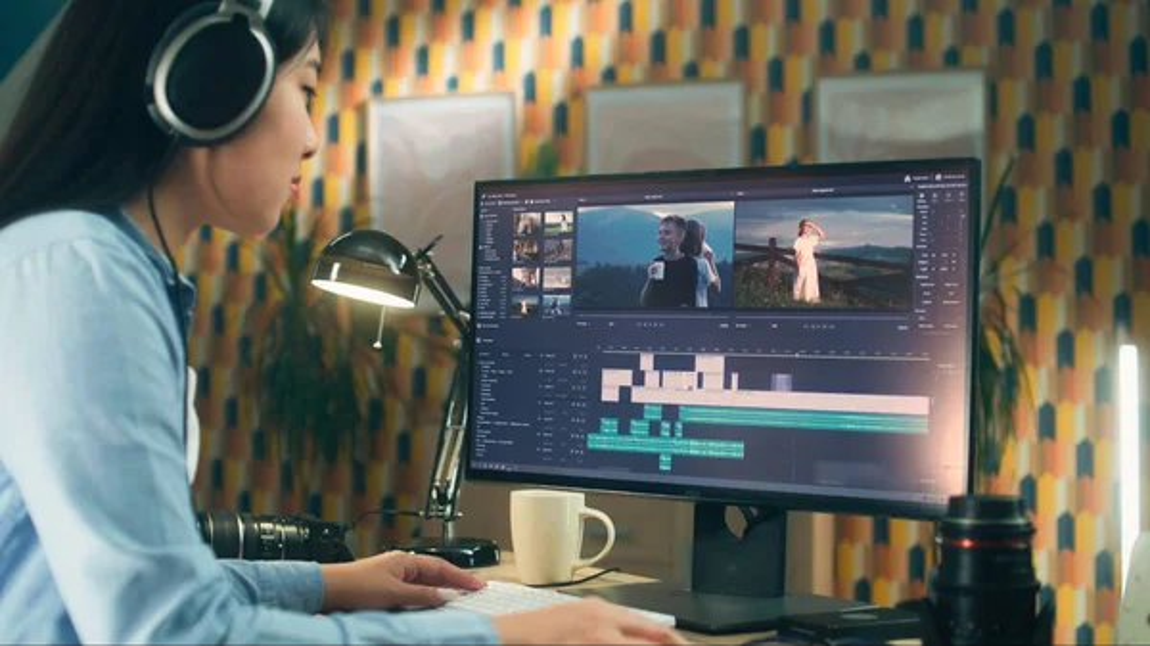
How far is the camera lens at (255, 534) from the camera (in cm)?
150.9
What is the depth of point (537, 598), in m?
1.312
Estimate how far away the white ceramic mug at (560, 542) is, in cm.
152.2
